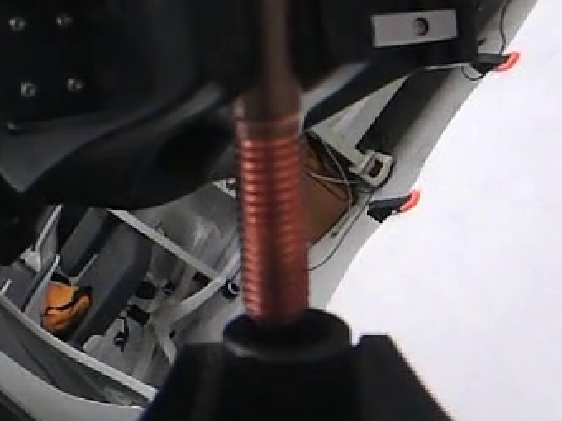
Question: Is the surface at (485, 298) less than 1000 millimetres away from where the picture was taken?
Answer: Yes

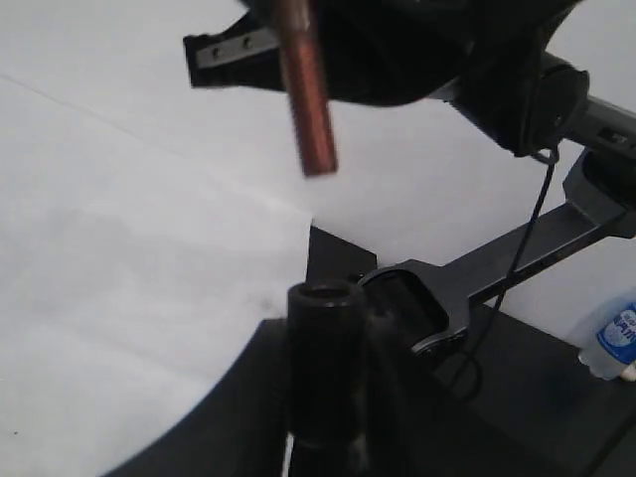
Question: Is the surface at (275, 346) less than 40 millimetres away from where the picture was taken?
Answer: No

